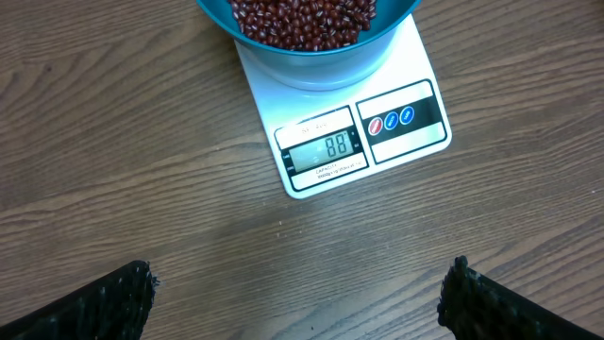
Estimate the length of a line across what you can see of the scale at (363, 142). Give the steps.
Real size ≈ 15.2 cm
Opposite edges: (263, 123), (430, 65)
Apparent size = √((430 - 263)² + (123 - 65)²) = 177 px
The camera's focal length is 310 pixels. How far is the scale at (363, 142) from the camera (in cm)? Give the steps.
Depth = focal length · real size / apparent size = 310 · 15.2 / 177 = 26.6 cm
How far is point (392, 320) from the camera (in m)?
0.270
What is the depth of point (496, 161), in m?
0.279
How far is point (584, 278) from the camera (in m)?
0.273
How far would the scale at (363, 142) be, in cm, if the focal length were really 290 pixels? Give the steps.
Depth = focal length · real size / apparent size = 290 · 15.2 / 177 = 24.9 cm
